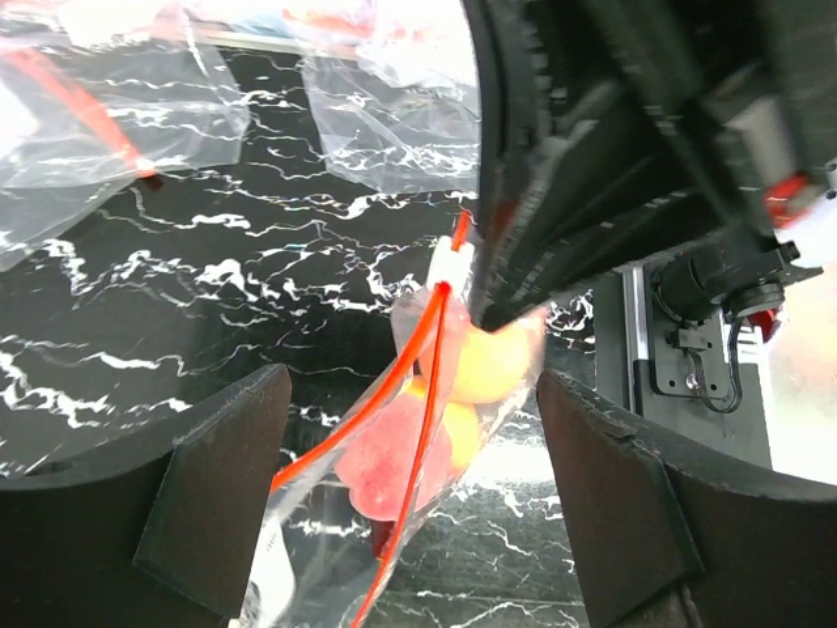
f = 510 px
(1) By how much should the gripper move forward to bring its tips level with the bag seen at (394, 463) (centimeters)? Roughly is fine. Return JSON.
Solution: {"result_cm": 4}
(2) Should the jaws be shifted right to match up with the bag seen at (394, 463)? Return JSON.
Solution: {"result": false}
